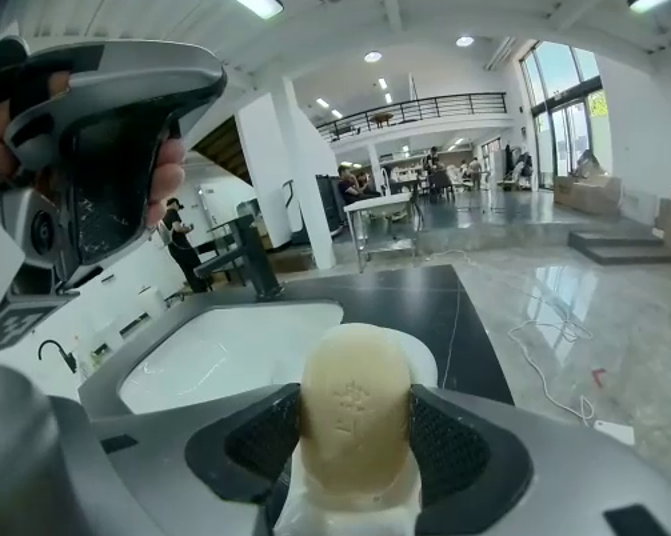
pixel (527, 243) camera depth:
6.1 feet.
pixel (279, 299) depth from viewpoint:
1.3 feet.
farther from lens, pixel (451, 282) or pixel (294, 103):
Pixel (294, 103).
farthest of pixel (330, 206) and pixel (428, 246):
Pixel (330, 206).
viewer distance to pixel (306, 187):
8.0 feet.
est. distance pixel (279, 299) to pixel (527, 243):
9.4 feet.
